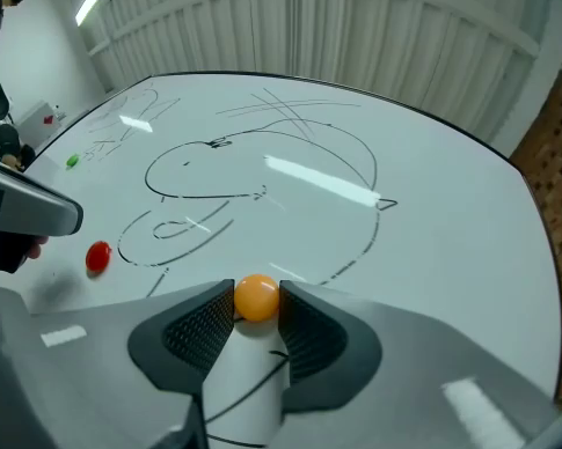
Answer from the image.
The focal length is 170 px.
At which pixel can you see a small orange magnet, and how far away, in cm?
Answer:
(x=255, y=297), 12 centimeters
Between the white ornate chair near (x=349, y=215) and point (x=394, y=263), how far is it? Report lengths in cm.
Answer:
No white ornate chair in view, so I can't say.
